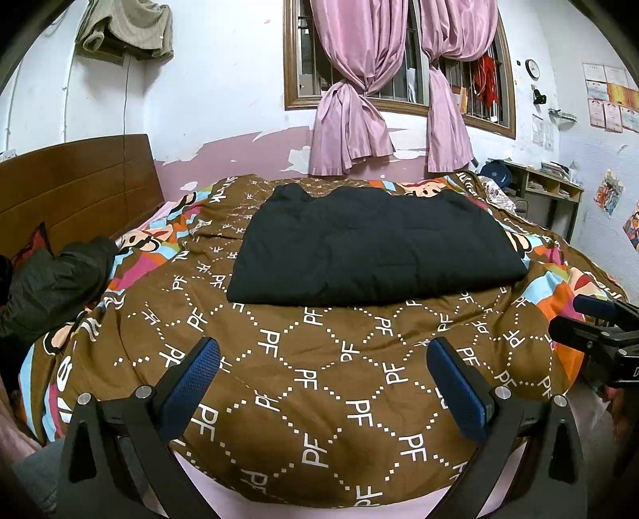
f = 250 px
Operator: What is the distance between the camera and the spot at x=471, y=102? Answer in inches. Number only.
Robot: 46.0
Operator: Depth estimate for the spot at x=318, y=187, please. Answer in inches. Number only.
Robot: 44.3
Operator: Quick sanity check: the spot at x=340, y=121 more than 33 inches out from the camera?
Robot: yes
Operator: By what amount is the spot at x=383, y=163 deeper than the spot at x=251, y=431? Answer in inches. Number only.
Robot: 45.4
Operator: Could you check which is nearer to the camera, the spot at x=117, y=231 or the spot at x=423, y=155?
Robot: spot at x=117, y=231
